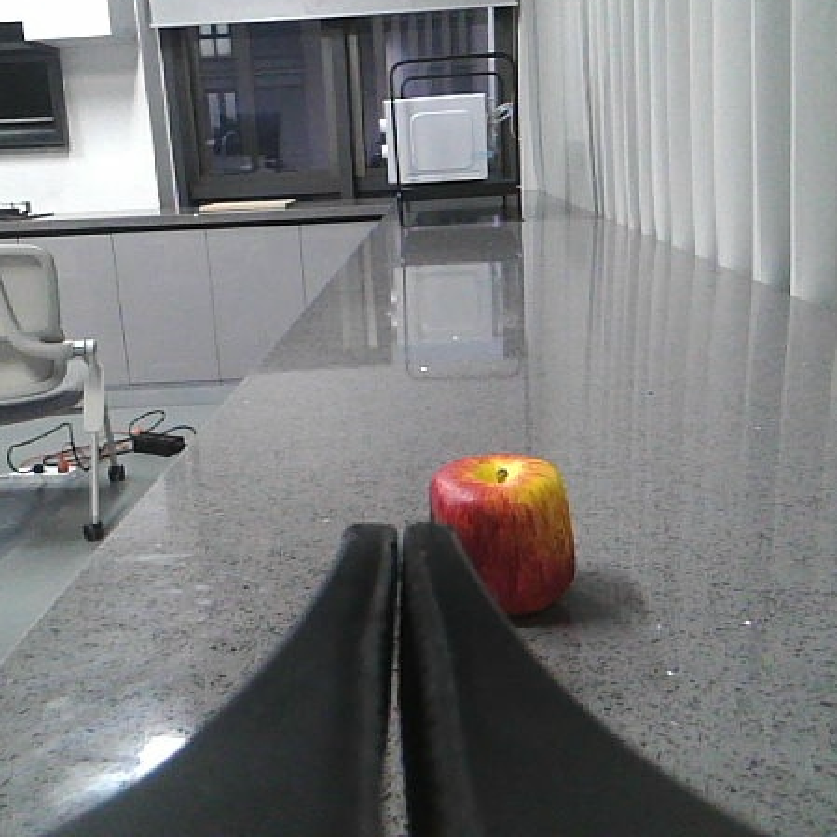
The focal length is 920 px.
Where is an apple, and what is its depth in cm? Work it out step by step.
Position in the image: (506, 530)
Endpoints: (491, 453), (518, 616)
Size in the image = √((518 - 491)² + (616 - 453)²) = 165 px
Physical size ≈ 7.8 cm
Distance = focal length × physical size / size in the image = 920 × 7.8 / 165 = 43.5 cm
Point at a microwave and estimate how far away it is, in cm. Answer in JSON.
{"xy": [450, 138], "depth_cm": 272.6}
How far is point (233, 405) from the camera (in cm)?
83.7
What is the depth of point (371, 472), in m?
0.63
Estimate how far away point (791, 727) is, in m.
0.34
